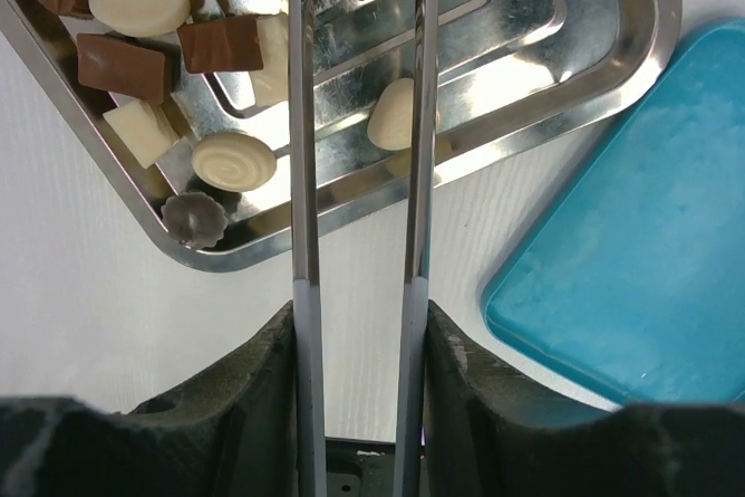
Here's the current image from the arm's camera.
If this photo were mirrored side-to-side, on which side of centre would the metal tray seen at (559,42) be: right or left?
left
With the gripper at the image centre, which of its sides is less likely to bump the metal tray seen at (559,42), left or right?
left
